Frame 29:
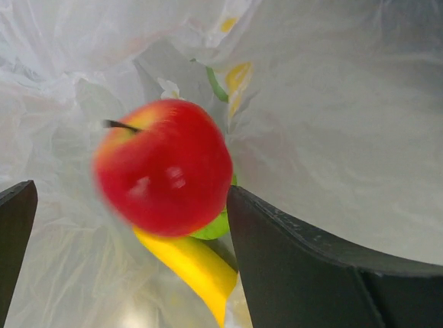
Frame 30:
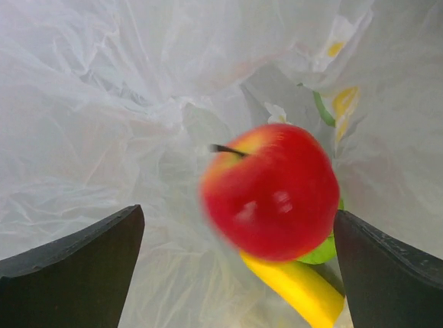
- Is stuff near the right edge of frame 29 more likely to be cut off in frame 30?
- yes
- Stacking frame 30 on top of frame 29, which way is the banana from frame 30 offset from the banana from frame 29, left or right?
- right
